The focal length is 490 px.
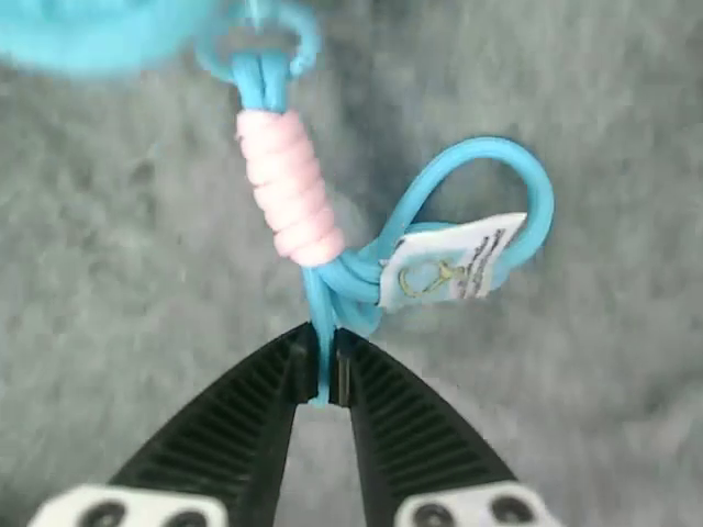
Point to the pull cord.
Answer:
(317, 294)

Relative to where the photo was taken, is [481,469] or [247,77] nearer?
[481,469]

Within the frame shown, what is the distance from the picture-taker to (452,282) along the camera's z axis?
14.0 centimetres

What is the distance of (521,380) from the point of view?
0.17 metres

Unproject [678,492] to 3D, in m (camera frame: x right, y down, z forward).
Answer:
(0.121, 0.087, 0.188)

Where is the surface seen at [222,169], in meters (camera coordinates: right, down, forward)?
(-0.040, -0.027, 0.142)

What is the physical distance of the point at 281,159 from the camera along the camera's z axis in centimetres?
10.6

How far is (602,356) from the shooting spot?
0.17 meters

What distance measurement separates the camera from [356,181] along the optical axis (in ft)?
0.47

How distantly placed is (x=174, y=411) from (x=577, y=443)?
0.14m

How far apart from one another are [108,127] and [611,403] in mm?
182

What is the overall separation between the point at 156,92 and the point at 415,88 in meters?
0.07

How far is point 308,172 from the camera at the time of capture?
110mm

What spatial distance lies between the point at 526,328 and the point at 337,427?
2.92 inches

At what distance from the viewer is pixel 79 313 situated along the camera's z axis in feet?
0.52

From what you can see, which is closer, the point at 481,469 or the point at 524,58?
the point at 481,469

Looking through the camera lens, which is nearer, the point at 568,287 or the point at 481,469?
the point at 481,469

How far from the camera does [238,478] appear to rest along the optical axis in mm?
83
